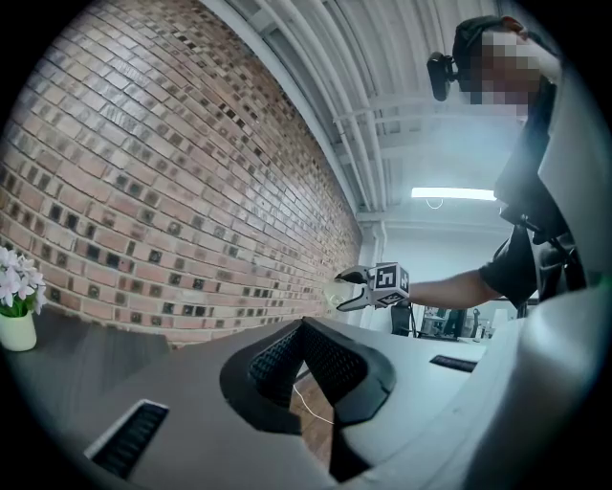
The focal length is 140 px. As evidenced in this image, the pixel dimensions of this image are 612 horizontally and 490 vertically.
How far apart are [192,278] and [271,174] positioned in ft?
2.26

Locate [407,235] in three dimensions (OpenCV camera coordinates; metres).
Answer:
(2.015, -0.130, 2.497)

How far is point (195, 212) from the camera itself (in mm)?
487

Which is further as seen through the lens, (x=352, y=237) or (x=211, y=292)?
(x=352, y=237)

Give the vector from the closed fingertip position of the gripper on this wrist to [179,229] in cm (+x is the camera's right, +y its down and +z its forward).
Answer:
(-48.2, -10.3, 33.0)

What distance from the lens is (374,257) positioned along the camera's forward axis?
8.551ft

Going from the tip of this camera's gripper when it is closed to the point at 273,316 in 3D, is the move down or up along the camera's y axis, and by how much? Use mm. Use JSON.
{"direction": "down", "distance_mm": 447}

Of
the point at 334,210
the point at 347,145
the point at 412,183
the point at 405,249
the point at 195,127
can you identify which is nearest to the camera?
the point at 195,127

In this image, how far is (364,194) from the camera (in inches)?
78.35

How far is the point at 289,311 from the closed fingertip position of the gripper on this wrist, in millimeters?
1053

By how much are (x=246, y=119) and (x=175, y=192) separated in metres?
0.54

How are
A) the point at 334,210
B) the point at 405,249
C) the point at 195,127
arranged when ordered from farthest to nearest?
the point at 405,249 > the point at 334,210 > the point at 195,127

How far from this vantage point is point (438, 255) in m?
2.12

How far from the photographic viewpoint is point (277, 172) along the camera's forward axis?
2.786ft

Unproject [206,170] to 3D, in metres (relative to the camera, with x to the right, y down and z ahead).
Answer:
(-0.415, -0.300, 0.497)

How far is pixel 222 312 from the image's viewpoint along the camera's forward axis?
1.965 feet

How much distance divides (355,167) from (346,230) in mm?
881

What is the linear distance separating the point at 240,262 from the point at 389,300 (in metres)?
0.65

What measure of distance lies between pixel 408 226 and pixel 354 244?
3.327ft

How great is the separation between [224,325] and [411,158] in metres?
2.64

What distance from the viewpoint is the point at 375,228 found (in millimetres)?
2509

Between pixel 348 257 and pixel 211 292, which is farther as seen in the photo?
pixel 348 257

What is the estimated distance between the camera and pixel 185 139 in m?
0.40

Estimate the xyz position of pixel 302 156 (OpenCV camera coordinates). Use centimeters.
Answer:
(-2.2, -69.0, 105.6)

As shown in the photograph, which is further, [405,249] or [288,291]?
[405,249]

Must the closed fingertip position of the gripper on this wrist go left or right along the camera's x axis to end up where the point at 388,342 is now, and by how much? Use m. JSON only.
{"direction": "right", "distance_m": 0.036}

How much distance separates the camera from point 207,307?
53.5cm
